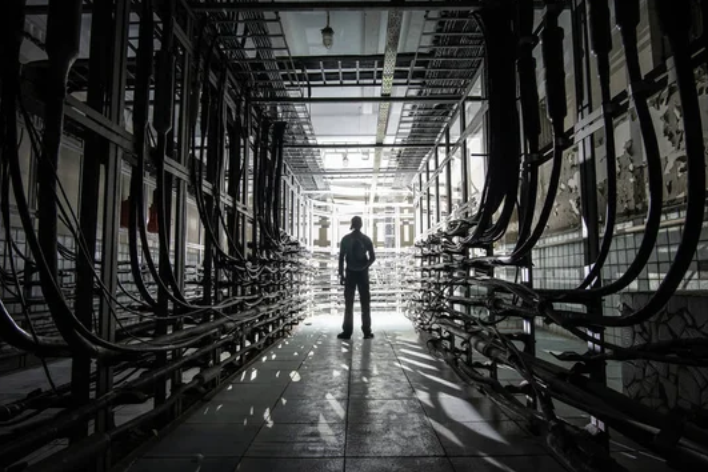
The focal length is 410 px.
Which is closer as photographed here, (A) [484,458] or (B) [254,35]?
(A) [484,458]

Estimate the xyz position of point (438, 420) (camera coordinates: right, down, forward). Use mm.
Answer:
(440, 969, 2120)

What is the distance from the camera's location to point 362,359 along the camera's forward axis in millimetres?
3769

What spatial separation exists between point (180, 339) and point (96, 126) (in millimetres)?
1097

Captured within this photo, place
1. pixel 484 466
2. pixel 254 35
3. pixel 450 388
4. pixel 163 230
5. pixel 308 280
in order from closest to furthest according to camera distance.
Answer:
1. pixel 484 466
2. pixel 163 230
3. pixel 450 388
4. pixel 254 35
5. pixel 308 280

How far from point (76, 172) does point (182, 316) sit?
4.20 m

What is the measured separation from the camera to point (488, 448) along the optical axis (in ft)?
5.82

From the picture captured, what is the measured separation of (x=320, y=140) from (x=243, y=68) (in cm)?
399

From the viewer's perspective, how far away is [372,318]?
784 centimetres

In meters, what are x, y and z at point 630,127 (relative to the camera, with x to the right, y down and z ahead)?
(2.92, -1.15, 4.29)

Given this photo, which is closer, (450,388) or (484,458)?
(484,458)

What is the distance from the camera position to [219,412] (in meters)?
2.31

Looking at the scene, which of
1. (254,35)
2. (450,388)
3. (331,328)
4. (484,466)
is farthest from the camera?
(331,328)

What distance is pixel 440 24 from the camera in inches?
144

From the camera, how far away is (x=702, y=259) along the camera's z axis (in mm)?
3020

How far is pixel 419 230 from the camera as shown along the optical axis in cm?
711

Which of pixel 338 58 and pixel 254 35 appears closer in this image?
pixel 254 35

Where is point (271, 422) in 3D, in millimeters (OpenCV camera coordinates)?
(-432, 972, 2115)

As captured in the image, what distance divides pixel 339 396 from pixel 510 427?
1024mm

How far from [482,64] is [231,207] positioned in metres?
2.57

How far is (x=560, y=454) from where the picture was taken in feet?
4.44

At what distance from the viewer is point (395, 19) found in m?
3.29

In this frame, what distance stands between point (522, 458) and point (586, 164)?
133 cm
